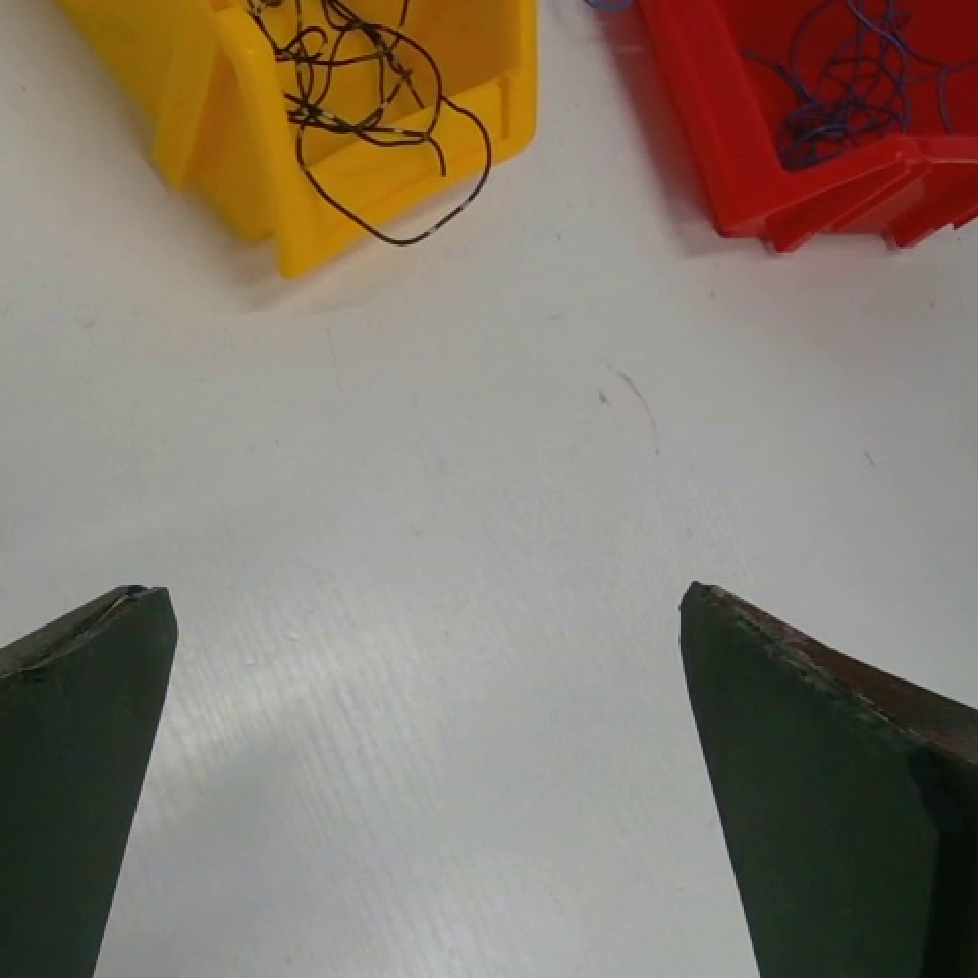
How far sideways must you move the gripper to be aligned with the red two-compartment bin near (x=913, y=182)? Report lengths in centimetres. Answer: Right: 19.4 cm
Looking at the image, is the glossy yellow plastic bin near (x=188, y=56) situated on the gripper's left or right? Answer: Left
Compute the distance along the gripper's forward axis from the finger tips to the red two-compartment bin near (x=913, y=182). Report lengths in centimetres. Answer: Approx. 24.3 cm
How far forward must the end effector still travel before its fingertips come level with the glossy yellow plastic bin near (x=188, y=56)? Report lengths in centimetres. Answer: Approx. 15.8 cm
